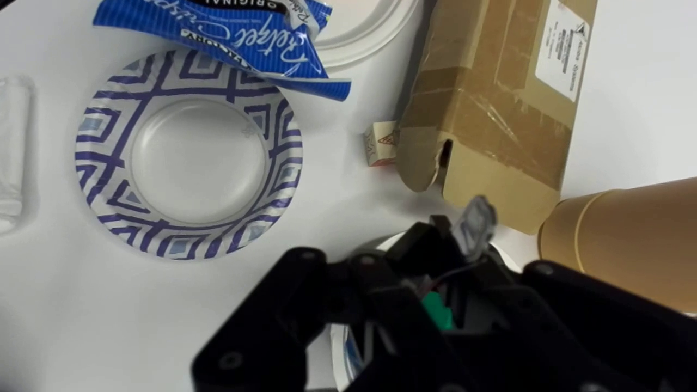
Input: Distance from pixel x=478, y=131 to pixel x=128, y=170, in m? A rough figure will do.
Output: 0.26 meters
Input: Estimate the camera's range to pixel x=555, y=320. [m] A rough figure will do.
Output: 0.09 meters
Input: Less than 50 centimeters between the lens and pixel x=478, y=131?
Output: Yes
